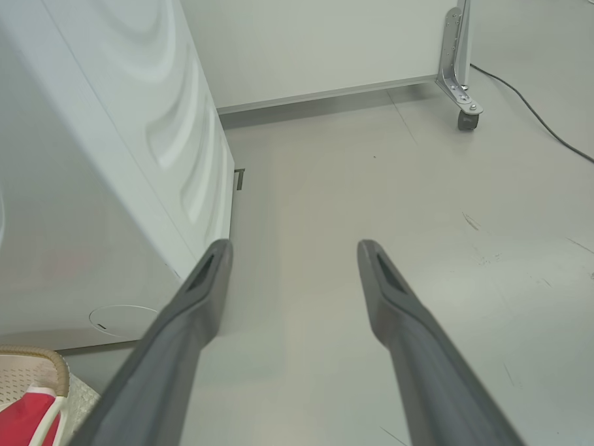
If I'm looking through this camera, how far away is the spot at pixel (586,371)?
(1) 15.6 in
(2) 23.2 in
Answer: (1) 15.6 in
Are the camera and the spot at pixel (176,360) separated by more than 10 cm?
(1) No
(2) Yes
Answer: (1) No
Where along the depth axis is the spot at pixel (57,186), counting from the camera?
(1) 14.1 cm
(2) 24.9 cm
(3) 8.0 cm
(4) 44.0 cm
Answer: (2) 24.9 cm
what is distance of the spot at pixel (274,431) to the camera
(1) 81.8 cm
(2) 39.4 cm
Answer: (2) 39.4 cm
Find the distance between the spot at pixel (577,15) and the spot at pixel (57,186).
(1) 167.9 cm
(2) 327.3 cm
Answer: (1) 167.9 cm
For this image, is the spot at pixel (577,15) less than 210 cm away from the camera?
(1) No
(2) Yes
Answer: (2) Yes
